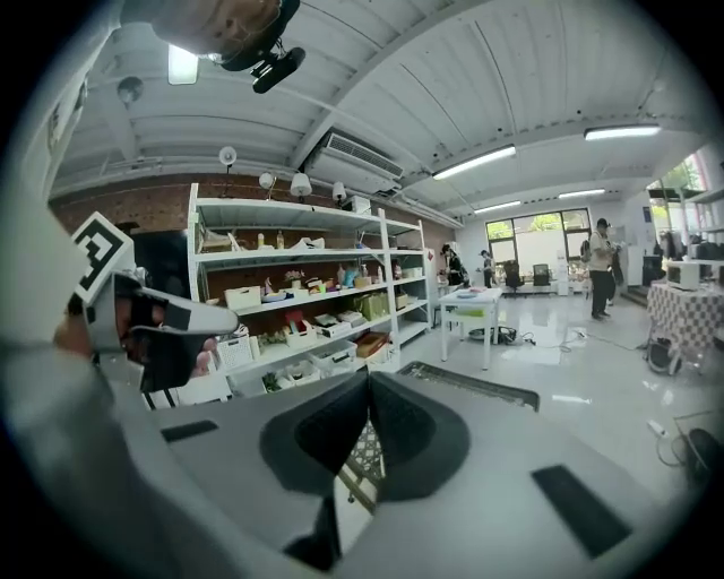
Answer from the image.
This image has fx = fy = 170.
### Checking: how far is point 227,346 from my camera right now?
95.4 centimeters.

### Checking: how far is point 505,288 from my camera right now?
474.6 centimeters.

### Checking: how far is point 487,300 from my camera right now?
152.2 centimeters.

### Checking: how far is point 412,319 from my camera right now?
323.1 centimeters.

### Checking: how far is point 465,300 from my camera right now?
166.3 centimeters.

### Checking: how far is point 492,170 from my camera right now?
247.3 centimeters.

